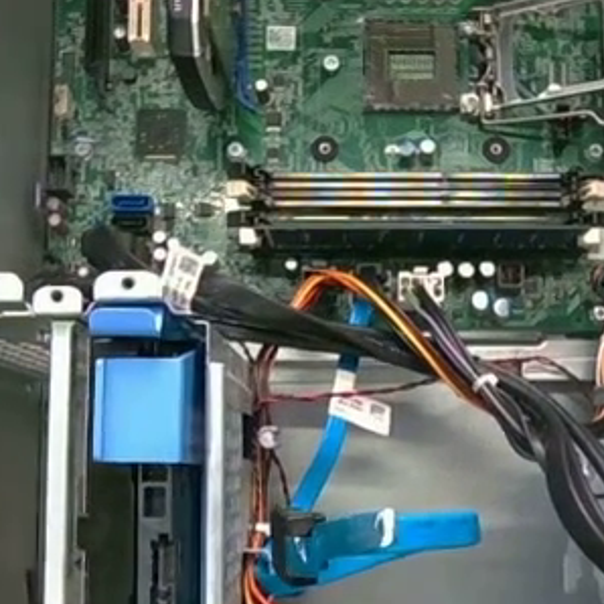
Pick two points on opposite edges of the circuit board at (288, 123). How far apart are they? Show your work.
True size ≈ 23.8 cm
Edges: (53, 123), (598, 123)
Apparent size = 598 − 53 = 545 px
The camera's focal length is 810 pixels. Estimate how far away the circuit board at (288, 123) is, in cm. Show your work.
Distance = focal length × true size / apparent size = 810 × 23.8 / 545 = 35.4 cm
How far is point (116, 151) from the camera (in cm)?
34.9
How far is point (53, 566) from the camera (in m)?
0.20
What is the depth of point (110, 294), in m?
0.20
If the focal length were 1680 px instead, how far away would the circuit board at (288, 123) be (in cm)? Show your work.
Distance = focal length × true size / apparent size = 1680 × 23.8 / 545 = 73.4 cm
